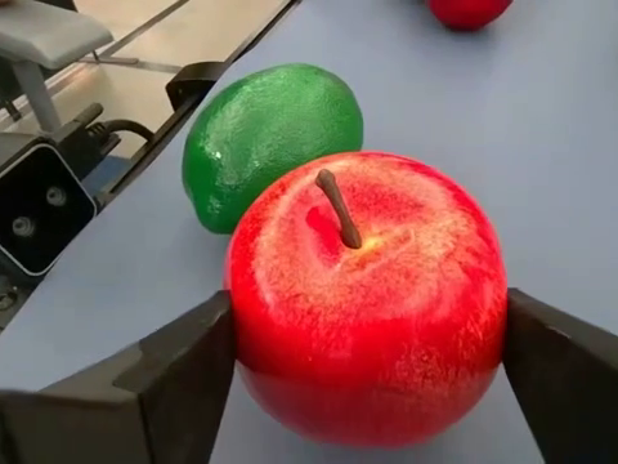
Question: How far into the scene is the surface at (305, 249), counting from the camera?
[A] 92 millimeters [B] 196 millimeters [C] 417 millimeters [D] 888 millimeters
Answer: A

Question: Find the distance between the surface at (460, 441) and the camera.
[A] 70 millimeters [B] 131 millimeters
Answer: B

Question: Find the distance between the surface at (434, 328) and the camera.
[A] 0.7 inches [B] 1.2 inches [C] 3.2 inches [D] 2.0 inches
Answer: C

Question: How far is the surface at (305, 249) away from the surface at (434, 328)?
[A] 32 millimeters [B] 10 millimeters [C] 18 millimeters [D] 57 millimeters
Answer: A

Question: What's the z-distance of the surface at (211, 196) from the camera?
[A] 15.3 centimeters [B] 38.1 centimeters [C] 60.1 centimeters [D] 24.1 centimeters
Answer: A

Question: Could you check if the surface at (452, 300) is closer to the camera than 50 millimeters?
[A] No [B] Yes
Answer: A

